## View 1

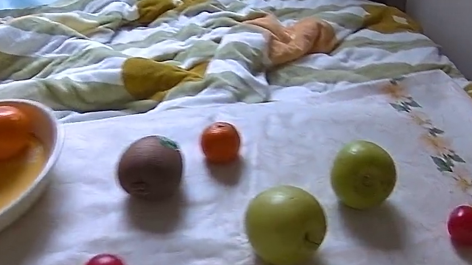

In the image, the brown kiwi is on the left.
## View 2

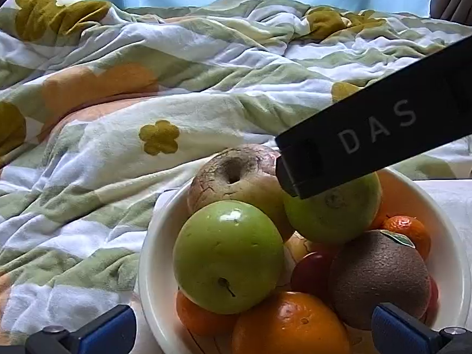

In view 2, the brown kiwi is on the right.
